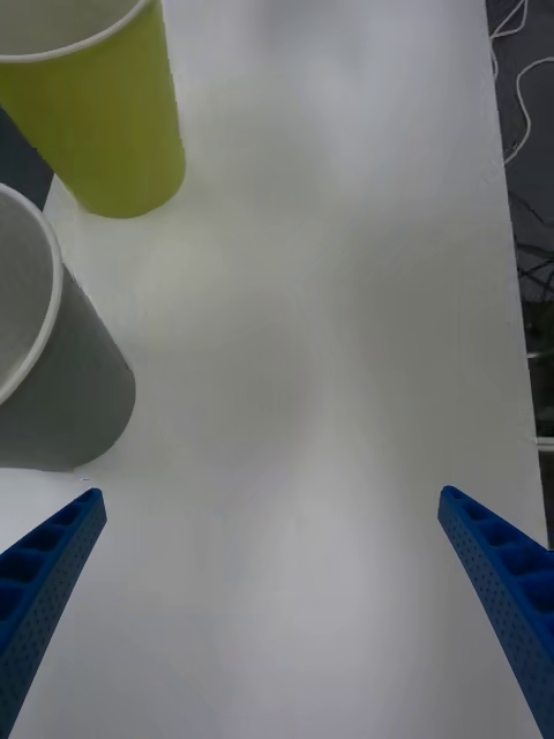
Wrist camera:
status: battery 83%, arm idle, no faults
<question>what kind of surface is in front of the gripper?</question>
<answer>It's a smooth, plain white surface, like a tabletop.</answer>
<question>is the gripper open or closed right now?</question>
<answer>The gripper is open, with its two blue fingers spread apart.</answer>
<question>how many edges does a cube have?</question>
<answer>A cube has 12 edges.</answer>
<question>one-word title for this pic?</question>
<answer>Cups</answer>
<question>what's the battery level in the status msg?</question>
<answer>83%</answer>
<question>Do you think the gray bin near <52, 370> or point <169, 588> is closer to the camera?</question>
<answer>the gray bin near <52, 370></answer>
